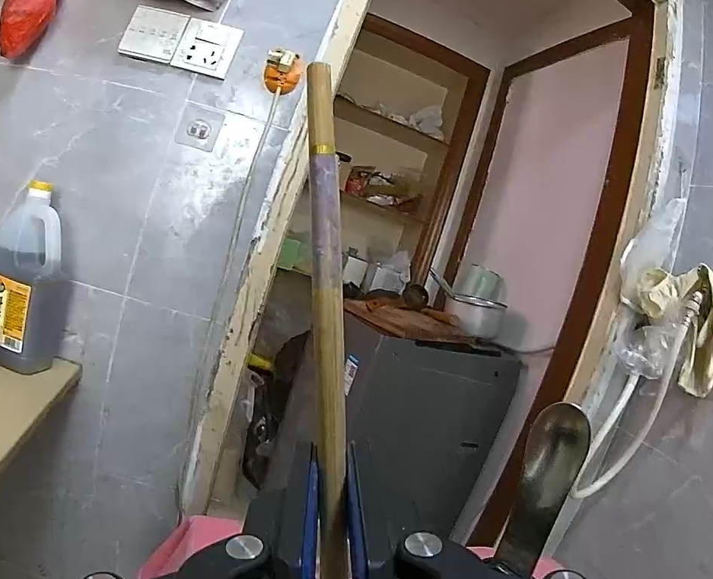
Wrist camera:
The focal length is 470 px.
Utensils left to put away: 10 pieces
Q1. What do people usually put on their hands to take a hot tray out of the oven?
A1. Oven mitts

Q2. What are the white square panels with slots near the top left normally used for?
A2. Plugging in electrical devices

Q3. How far away does point column 21, row 108 sit from the point where this was shot?
A3. 53.2 centimetres

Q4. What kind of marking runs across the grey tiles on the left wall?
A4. The tiles have pale, marble-like streaks.

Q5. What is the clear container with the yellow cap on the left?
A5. It is a large plastic jug with a handle and a yellow label.

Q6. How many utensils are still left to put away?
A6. There are 10 pieces left to put away.

